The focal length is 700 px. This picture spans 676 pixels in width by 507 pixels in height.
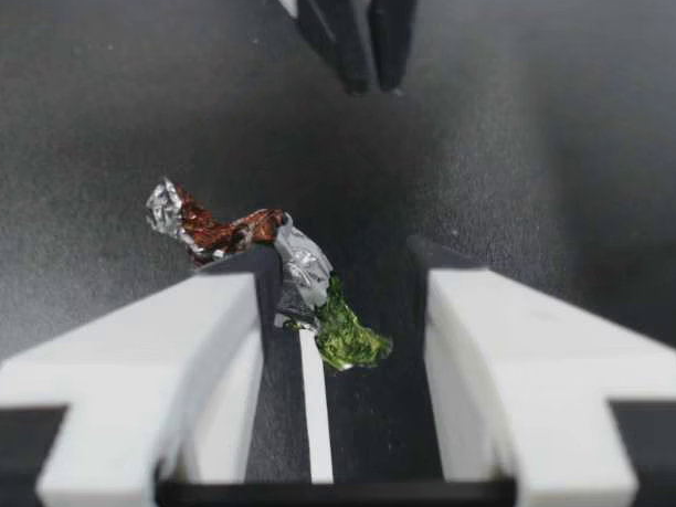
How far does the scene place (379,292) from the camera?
1.062 feet

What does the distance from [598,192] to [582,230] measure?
0.023 m

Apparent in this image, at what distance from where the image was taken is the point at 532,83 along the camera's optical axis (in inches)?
14.61

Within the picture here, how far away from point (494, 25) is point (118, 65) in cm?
21.2

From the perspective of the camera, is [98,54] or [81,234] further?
[98,54]

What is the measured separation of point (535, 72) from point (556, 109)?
1.06 inches

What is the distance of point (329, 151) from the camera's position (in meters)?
0.361

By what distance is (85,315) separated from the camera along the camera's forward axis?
330mm

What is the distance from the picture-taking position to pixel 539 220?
333 mm

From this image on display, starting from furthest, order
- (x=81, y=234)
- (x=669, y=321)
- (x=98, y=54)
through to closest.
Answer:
(x=98, y=54) > (x=81, y=234) > (x=669, y=321)

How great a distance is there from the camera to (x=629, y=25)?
0.385 metres

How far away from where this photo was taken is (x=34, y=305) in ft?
1.097

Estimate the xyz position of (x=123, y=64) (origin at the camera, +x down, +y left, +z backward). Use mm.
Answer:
(-107, 122, -400)

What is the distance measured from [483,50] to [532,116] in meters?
0.051

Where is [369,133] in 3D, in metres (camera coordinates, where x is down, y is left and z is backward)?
(-0.062, -0.016, -0.364)

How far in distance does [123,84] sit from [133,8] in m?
0.059

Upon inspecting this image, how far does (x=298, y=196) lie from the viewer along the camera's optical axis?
1.148ft

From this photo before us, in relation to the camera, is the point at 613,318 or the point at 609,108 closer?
the point at 613,318

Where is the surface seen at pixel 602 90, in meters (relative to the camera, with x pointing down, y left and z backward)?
(-0.085, -0.137, -0.366)

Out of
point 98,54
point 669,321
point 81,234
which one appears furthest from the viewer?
point 98,54

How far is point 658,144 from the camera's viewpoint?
348 millimetres

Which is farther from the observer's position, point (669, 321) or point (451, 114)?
point (451, 114)

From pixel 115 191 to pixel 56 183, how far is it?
0.033 m
